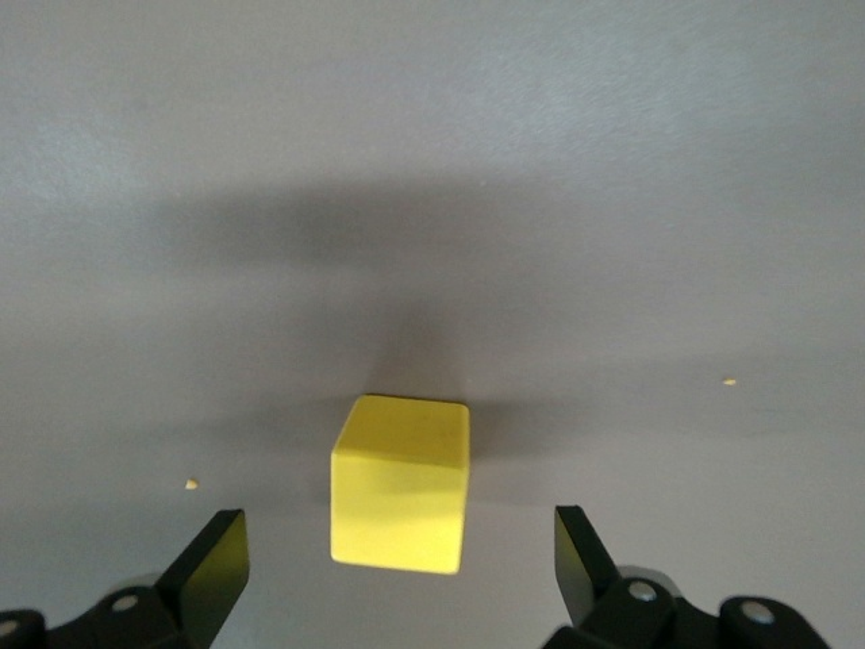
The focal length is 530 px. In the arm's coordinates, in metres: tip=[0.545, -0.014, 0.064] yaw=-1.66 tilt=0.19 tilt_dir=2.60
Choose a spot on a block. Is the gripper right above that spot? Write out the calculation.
Block: pixel (402, 473)
Going straight down, the gripper lands at: (411, 468)
Error right in the picture ≈ -0.004 m
Error up in the picture ≈ -0.002 m
Picture right, in the arm's axes = (cos(yaw), sin(yaw)) = (cos(-1.66), sin(-1.66)) = (-0.089, -0.996)
Picture up, in the arm's axes = (-sin(yaw), cos(yaw)) = (0.996, -0.089)
Move = error right × picture right + error up × picture up = -0.004 × (-0.089, -0.996) + (-0.002) × (0.996, -0.089) = (-0.002, 0.004) m
Target = tip + move = (0.545, -0.014) + (-0.002, 0.004) = (0.543, -0.010) m
Length of the move = √((-0.002)² + 0.004²) = 0.004 m
Lined up (within 0.02 m)? 0.004 < 0.02, so yes
